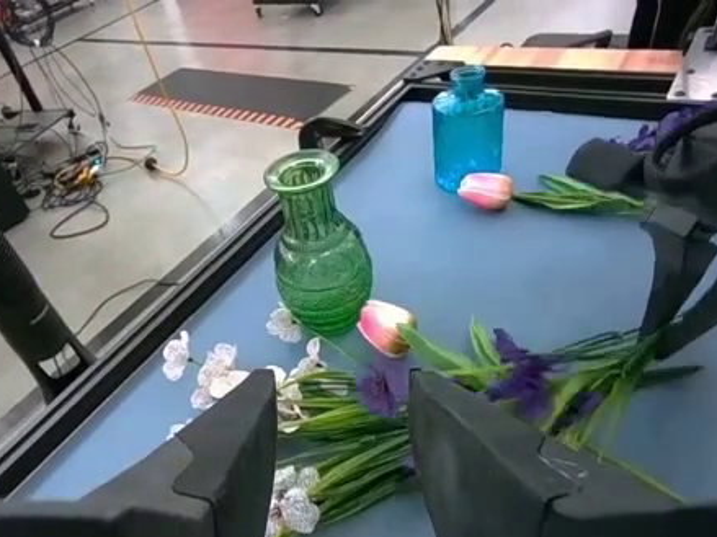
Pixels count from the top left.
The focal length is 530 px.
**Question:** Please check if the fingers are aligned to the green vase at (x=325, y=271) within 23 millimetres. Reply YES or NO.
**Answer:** NO.

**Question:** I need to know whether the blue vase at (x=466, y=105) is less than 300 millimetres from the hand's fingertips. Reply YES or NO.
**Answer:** NO.

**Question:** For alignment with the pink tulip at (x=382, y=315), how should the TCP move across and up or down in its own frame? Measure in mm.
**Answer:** 51 millimetres to the right / 83 millimetres down.

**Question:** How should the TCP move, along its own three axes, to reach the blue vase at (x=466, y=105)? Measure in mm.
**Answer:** 141 millimetres to the right / 57 millimetres up / 405 millimetres forward.

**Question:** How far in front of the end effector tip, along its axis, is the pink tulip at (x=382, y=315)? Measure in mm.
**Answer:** Approx. 251 millimetres.

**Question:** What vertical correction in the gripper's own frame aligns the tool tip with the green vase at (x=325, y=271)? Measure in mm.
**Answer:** 53 millimetres down.

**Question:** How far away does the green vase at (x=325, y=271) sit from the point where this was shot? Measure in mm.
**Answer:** Approx. 370 millimetres.

